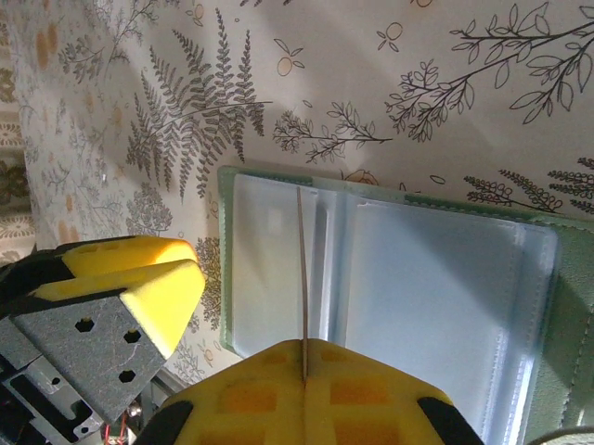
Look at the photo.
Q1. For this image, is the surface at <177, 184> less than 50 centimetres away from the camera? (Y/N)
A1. Y.

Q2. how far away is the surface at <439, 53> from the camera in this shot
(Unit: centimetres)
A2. About 11.3 centimetres.

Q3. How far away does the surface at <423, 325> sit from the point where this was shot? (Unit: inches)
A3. About 4.6 inches.

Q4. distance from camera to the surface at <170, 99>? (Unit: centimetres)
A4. 22.3 centimetres from the camera.

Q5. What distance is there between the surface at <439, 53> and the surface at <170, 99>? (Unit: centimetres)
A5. That's roughly 16.7 centimetres.

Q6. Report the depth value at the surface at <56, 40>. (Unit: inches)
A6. Its depth is about 13.6 inches.

